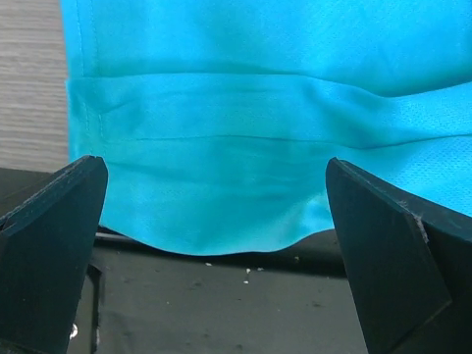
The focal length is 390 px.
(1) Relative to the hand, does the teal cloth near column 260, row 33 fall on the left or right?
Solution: right
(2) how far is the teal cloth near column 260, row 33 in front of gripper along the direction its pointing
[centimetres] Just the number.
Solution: 7.9
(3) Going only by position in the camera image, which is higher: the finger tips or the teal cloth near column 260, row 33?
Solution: the teal cloth near column 260, row 33
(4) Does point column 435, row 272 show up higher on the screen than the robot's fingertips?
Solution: no
